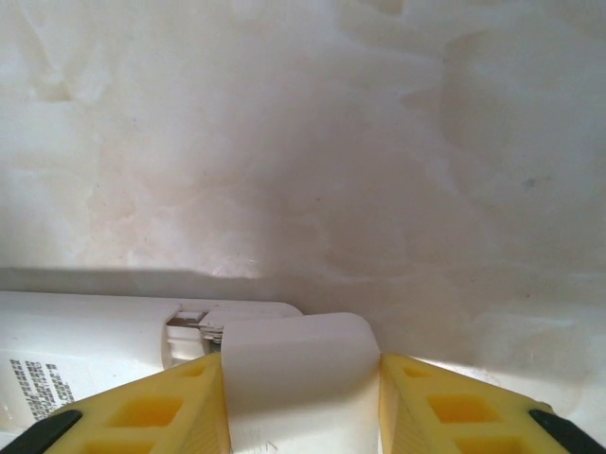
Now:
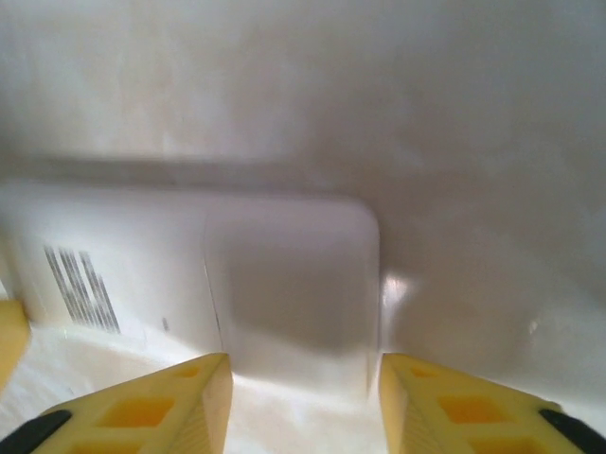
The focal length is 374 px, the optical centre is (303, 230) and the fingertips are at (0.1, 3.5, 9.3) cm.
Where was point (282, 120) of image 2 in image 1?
[231, 244]
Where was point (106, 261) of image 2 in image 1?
[72, 367]
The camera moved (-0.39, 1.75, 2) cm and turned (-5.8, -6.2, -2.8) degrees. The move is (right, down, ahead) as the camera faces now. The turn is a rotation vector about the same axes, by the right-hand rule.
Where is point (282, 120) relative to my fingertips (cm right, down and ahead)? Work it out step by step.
Same point in image 1: (231, 244)
Lens distortion: small
Without the rotation = (231, 244) rotated by (5.8, 6.2, 2.8) degrees = (273, 204)
Disparity in y = 204 - 120 = 84 px
Pixels from centre = 204 - 230 = -26 px
Depth = (focal length · move down - pixels from centre · move ahead) / disparity = (374 · 1.75 - (-26) · 2) / 84 = (654.5 - (-52)) / 84 = 706.5 / 84 = 8.4 cm
Right of the camera = (x - centre x) · depth / focal length = (282 - 303) · 8.4 / 374 = -0.5 cm
Down from the camera = (y - centre y) · depth / focal length = (120 - 230) · 8.4 / 374 = -2.5 cm
Offset = (right, down, depth) - fingertips = (-0.5, -2.5, 8.4) - (0.1, 3.5, 9.3) = (-0.6, -6.0, -0.9) cm
Between the fingers? no
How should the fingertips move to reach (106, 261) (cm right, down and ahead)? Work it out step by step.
Same point in image 1: (72, 367)
Lens distortion: small
Without the rotation = (72, 367) rotated by (5.8, 6.2, 2.8) degrees = (125, 310)
Disparity in y = 310 - 261 = 49 px
Pixels from centre = 310 - 230 = 80 px
Depth = (focal length · move down - pixels from centre · move ahead) / disparity = (374 · 1.75 - 80 · 2) / 49 = (654.5 - 160) / 49 = 494.5 / 49 = 10.1 cm
Right of the camera = (x - centre x) · depth / focal length = (106 - 303) · 10.1 / 374 = -5.3 cm
Down from the camera = (y - centre y) · depth / focal length = (261 - 230) · 10.1 / 374 = 0.8 cm
Offset = (right, down, depth) - fingertips = (-5.3, 0.8, 10.1) - (0.1, 3.5, 9.3) = (-5.4, -2.7, 0.8) cm
Between the fingers? no
